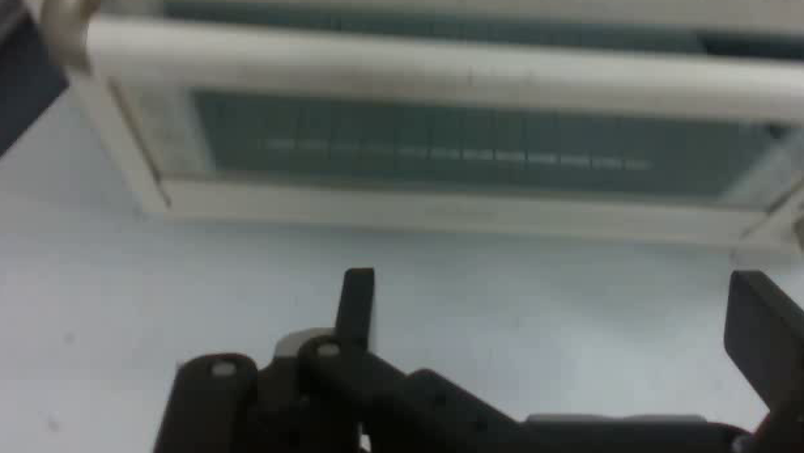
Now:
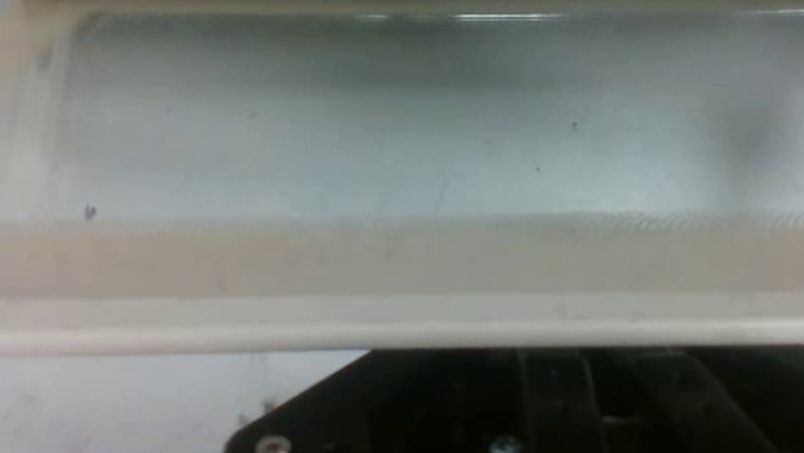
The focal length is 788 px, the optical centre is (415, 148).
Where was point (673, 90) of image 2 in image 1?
[588, 296]
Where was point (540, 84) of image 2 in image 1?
[497, 287]
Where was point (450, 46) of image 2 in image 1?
[436, 256]
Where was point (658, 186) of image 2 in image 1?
[575, 364]
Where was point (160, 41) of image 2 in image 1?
[239, 244]
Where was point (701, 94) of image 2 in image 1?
[606, 300]
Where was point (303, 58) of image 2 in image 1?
[336, 260]
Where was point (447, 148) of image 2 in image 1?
[431, 329]
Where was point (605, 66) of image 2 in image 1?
[542, 276]
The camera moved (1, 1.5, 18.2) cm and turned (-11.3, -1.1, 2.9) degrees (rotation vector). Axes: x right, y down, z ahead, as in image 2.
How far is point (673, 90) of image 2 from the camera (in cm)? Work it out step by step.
Same point in image 1: (588, 296)
Lens distortion: small
With the camera's turn undone = (588, 296) rotated by (11.3, 1.1, -2.9) degrees = (604, 130)
Shift in x = 604 - 673 = -69 px
Pixels from centre = 604 - 415 = 189 px
Depth = (focal length * move right - pixels from centre * move ahead) / shift = (788 * 1 - 189 * 18.2) / (-69) = (788 - 3439.8) / (-69) = -2651.8 / (-69) = 38.4 cm
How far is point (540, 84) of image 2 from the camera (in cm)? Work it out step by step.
Same point in image 1: (497, 287)
Lens distortion: small
With the camera's turn undone = (497, 287) rotated by (11.3, 1.1, -2.9) degrees = (514, 126)
Shift in y = 126 - 84 = 42 px
Pixels from centre = 126 - 148 = -22 px
Depth = (focal length * move down - pixels from centre * move ahead) / shift = (788 * 1.5 - (-22) * 18.2) / 42 = (1182 - (-400.4)) / 42 = 1582.4 / 42 = 37.7 cm
